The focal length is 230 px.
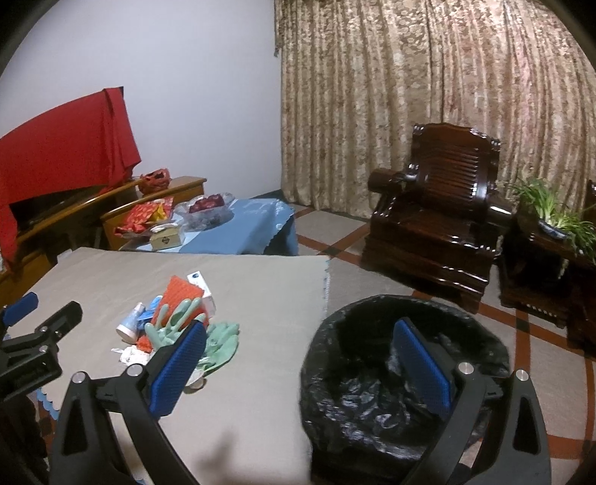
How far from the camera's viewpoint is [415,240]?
44.99 inches

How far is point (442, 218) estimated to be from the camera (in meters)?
1.313

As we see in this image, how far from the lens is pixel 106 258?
2.268 feet

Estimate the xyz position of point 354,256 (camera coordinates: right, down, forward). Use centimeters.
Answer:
(39.9, 9.4, 159.8)

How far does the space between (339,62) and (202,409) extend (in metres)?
2.549

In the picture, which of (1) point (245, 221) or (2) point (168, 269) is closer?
(2) point (168, 269)

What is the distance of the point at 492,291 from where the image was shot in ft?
3.584

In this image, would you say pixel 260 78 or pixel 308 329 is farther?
pixel 260 78

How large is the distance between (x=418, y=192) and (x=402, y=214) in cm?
35.0

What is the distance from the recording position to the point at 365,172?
206.9cm

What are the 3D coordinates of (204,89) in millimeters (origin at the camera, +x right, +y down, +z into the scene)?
(-852, -1416, 1670)

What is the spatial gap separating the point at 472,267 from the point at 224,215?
121.6 cm

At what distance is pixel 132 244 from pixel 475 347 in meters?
1.130

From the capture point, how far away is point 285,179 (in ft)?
8.901

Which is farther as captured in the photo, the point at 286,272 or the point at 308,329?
the point at 286,272

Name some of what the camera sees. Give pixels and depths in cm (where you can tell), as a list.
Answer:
- blue cloth (246, 226): 87.1 cm
- potted plant (553, 212)
- dark wooden armchair (435, 219): 130.3 cm
- trash bin (378, 310): 41.7 cm
- white box (200, 282)

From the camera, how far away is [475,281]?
3.061 ft

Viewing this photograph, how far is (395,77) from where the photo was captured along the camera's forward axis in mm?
1466
